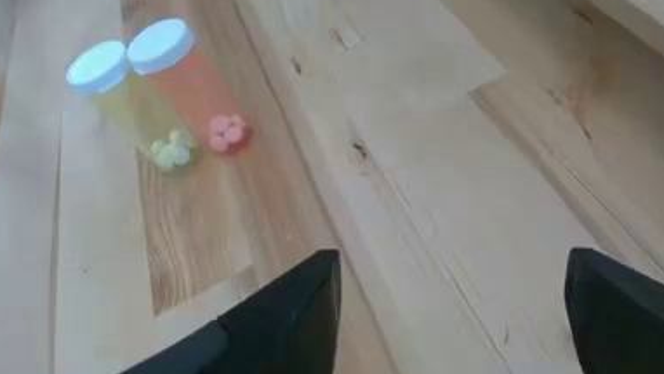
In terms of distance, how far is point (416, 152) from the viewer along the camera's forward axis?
23.4 cm

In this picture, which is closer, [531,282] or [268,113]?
[531,282]

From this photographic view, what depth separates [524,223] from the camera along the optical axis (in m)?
0.194

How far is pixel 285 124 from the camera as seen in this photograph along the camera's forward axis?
276mm

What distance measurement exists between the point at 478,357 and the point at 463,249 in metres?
0.040

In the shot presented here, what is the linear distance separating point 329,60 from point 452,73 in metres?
0.071

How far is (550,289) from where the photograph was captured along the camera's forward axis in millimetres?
176

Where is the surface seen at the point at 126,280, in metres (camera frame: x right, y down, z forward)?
(-0.086, 0.040, 0.253)

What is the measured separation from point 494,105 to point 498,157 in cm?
2.9

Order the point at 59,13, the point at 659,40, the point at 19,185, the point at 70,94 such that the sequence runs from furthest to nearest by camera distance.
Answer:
1. the point at 59,13
2. the point at 70,94
3. the point at 19,185
4. the point at 659,40

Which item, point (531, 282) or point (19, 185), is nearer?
point (531, 282)

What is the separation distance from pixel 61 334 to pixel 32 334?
0.63 inches

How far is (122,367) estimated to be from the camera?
22.5cm

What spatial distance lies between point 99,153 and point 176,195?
0.072 m

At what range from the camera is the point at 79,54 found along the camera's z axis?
402mm

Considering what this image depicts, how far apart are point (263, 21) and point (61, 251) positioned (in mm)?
166

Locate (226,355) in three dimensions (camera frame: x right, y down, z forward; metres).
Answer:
(-0.012, 0.019, 0.067)

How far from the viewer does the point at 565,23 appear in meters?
0.246

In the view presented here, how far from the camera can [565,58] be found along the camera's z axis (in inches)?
9.17

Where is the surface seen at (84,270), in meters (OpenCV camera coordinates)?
(-0.108, 0.037, 0.267)

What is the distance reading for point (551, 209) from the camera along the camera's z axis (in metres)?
0.192

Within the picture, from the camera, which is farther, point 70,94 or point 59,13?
point 59,13

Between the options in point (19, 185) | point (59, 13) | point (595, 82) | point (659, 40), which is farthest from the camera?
point (59, 13)
